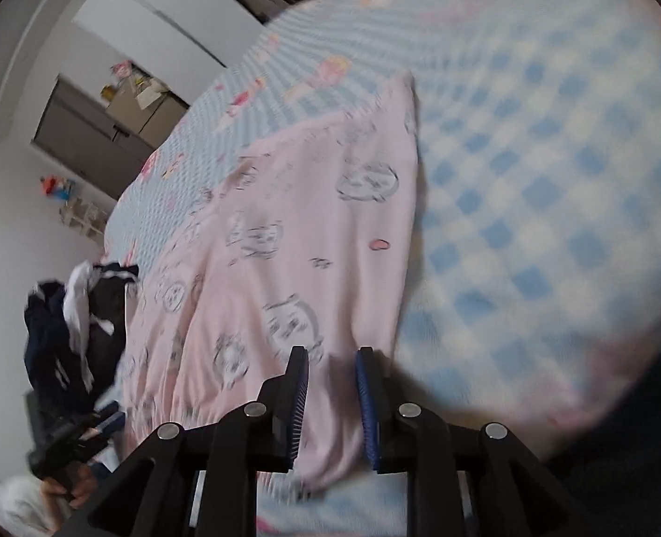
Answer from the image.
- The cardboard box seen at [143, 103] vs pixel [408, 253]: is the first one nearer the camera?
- No.
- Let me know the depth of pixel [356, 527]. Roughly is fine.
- 0.10 metres.
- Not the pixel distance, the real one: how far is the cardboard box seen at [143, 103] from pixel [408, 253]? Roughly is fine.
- 2.29 metres.
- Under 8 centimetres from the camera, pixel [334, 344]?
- No.
